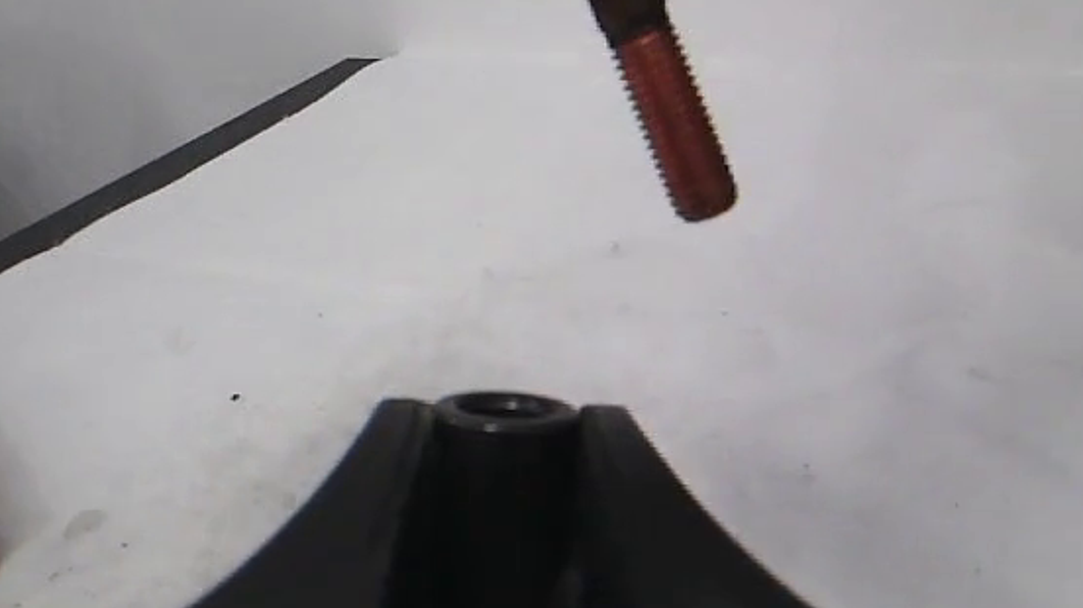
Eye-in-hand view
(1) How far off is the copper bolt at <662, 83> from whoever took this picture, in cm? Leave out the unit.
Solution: 13.1
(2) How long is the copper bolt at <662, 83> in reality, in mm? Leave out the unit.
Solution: 27
